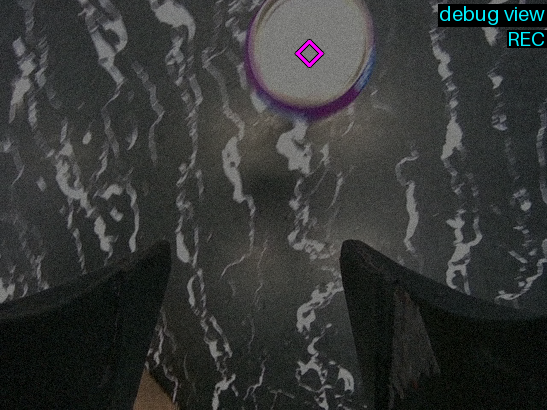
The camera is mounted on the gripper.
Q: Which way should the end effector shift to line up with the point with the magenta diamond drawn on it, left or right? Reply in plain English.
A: To grasp the point with the magenta diamond drawn on it, the jaws have to slide right.
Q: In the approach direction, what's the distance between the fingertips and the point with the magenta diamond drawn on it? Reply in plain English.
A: Looking down the gripper's axis, the fingertips are behind the point with the magenta diamond drawn on it by 69 mm.
